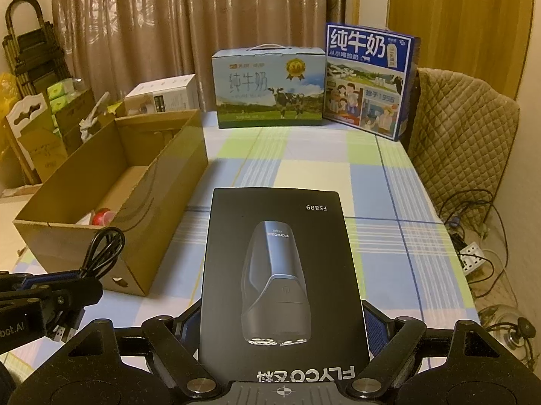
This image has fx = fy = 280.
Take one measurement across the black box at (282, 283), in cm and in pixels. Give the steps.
Actual span ≈ 6.8 cm
Endpoints: (202, 285), (356, 283)
Apparent span = √((356 - 202)² + (285 - 283)²) = 154 px
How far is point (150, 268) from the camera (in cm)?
35.4
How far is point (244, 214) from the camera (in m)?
0.139
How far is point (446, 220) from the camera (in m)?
0.870
